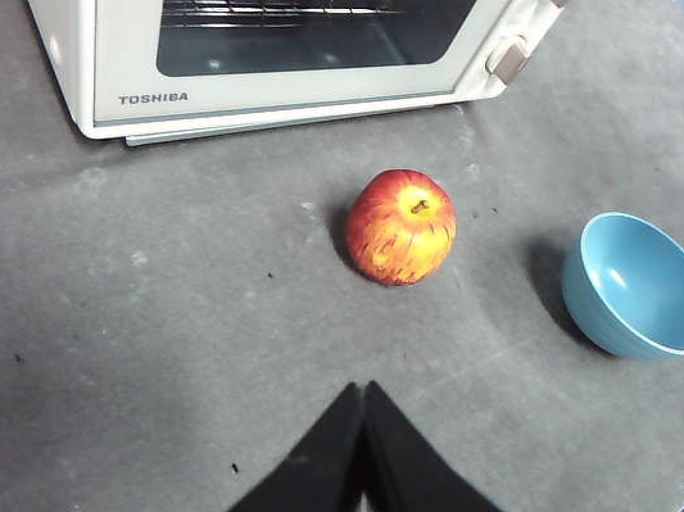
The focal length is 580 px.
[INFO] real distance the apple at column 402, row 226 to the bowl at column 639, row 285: 24 centimetres
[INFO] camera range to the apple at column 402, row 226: 37 centimetres
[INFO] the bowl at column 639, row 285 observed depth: 48 centimetres
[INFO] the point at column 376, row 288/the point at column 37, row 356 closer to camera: the point at column 37, row 356
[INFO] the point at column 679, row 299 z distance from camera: 45 centimetres
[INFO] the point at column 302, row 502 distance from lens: 8 centimetres
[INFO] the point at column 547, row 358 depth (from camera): 43 centimetres
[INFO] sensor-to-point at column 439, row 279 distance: 43 centimetres
